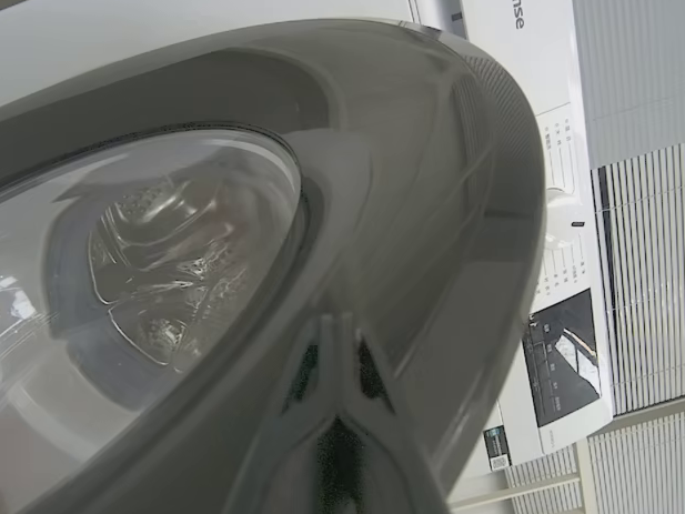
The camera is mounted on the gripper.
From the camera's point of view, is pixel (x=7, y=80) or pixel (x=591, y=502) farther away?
Looks like pixel (x=591, y=502).

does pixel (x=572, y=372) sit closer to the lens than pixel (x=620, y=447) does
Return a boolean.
true

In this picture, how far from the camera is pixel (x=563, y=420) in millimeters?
609 mm.

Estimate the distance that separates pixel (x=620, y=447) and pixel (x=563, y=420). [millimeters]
About 1530 mm.

